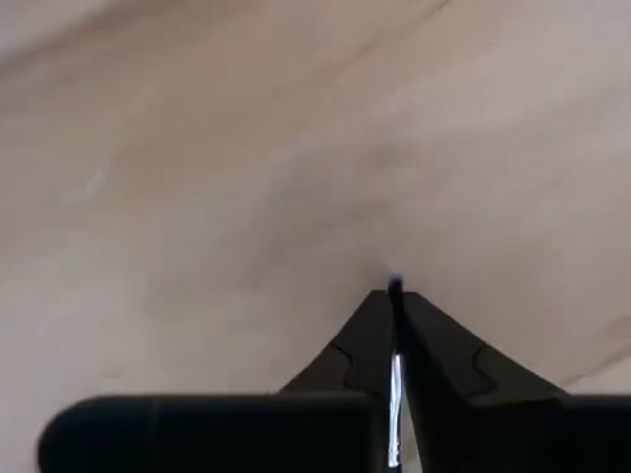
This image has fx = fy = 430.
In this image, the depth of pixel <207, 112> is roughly 4.2 inches.
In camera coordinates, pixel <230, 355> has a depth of 4.5 inches.
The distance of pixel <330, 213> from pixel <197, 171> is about 1.4 inches.
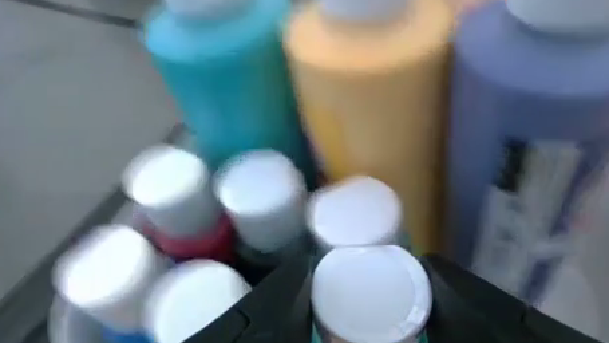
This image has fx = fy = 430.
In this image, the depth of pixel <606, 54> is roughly 3.8 inches.
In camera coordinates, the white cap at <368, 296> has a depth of 3.5 inches.
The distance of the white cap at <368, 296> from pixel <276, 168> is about 2.5 inches.
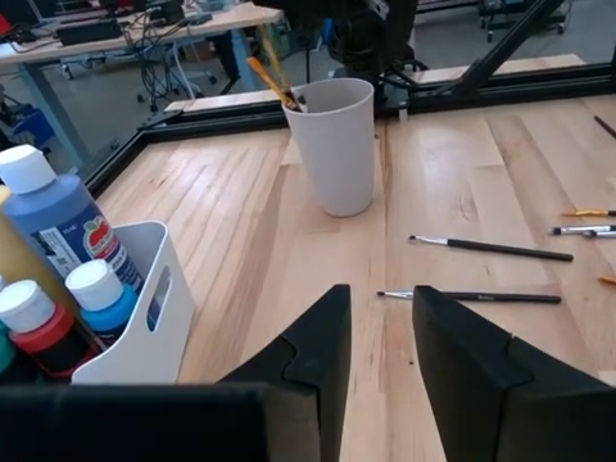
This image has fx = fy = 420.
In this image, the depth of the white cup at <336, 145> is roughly 14.5 inches.
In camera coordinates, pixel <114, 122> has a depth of 128.2 inches.
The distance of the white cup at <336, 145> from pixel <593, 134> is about 13.4 inches.
